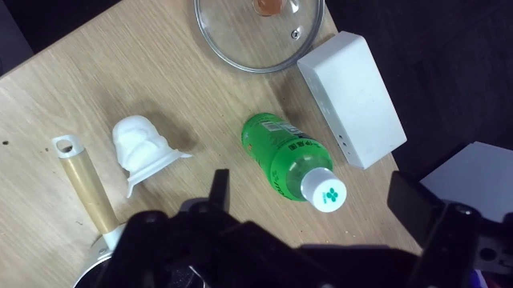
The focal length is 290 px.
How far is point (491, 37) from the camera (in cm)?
135.6
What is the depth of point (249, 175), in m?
0.459
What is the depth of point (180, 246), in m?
0.112
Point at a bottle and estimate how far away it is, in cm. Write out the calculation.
Position in the image: (293, 158)
Endpoints: (276, 190), (310, 137)
Size in pixels = sqrt((310 - 276)^2 + (190 - 137)^2) = 63 px
Physical size ≈ 6.3 cm
Distance from the camera = focal length * physical size / size in pixels = 290 * 6.3 / 63 = 29.0 cm
